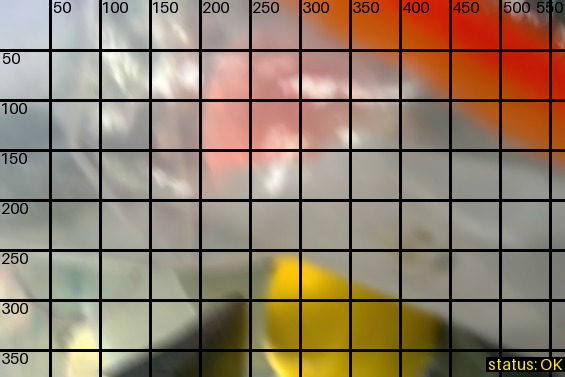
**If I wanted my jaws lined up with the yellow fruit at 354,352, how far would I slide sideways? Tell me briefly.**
For the yellow fruit at 354,352: 0.4 centimeters right.

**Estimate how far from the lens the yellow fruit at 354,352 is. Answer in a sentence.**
It's about 14.3 centimeters away.

